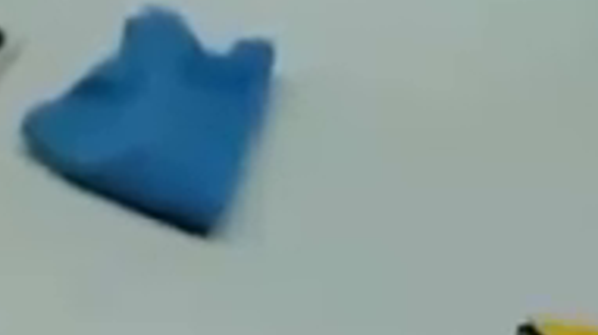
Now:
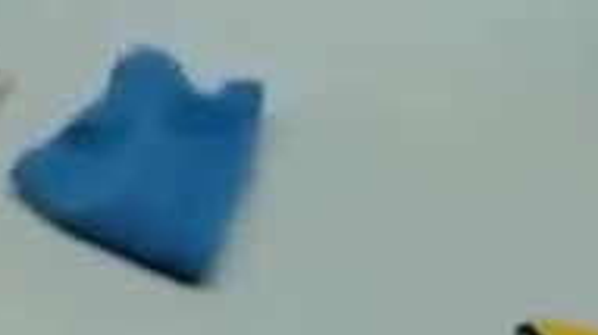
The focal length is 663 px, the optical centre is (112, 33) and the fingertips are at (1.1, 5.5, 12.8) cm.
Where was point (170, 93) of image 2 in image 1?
[181, 51]
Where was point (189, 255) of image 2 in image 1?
[199, 208]
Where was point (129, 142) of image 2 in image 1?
[141, 97]
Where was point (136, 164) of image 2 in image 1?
[147, 119]
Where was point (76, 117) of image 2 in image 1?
[87, 74]
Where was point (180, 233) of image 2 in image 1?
[190, 187]
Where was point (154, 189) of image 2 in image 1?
[165, 144]
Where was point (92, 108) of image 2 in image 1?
[104, 64]
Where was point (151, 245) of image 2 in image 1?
[161, 198]
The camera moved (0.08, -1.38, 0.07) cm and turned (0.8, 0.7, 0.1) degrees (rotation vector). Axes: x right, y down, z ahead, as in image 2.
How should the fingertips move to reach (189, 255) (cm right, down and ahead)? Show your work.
In image 1: (199, 208)
Lens distortion: too large to triangulate
Estimated depth ≈ 22.8 cm
Right of the camera ≈ 2.8 cm
Down from the camera ≈ 8.0 cm
Offset = (right, down, depth) − fingertips = (2.8, 8.0, 22.8) − (1.1, 5.5, 12.8) = (1.7, 2.5, 10.0) cm
Between the fingers? no
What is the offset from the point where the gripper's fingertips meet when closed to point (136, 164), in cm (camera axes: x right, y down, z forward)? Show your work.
In image 1: (147, 119)
Lens distortion: small
Without the rotation = (147, 119) rotated by (-0.8, -0.7, -0.1) degrees = (139, 128)
Parallax in y = 128 − 164 = -36 px
Pixels from centre = 128 − 33 = 95 px
Depth = (focal length × move down − pixels from centre × move ahead) ÷ parallax = (663 × (-1.38) − 95 × 0.07) ÷ (-36) = (-914.94 − 6.65) ÷ (-36) = -921.59 ÷ (-36) = 25.6 cm
Right of the camera = (x − centre x) × depth ÷ focal length = (136 − 112) × 25.6 ÷ 663 = 0.9 cm
Down from the camera = (y − centre y) × depth ÷ focal length = (164 − 33) × 25.6 ÷ 663 = 5.1 cm
Offset = (right, down, depth) − fingertips = (0.9, 5.1, 25.6) − (1.1, 5.5, 12.8) = (-0.2, -0.4, 12.8) cm
Between the fingers? no
